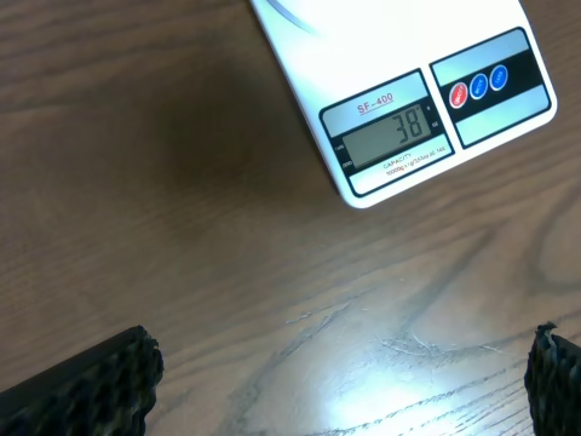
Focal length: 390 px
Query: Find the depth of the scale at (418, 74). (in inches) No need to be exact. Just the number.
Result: 9
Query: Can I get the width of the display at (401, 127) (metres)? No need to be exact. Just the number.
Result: 0.02
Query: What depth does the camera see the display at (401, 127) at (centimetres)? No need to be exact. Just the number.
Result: 23
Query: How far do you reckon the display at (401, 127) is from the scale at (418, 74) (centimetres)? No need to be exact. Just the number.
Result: 3
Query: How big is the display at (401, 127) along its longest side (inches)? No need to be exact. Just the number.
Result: 2
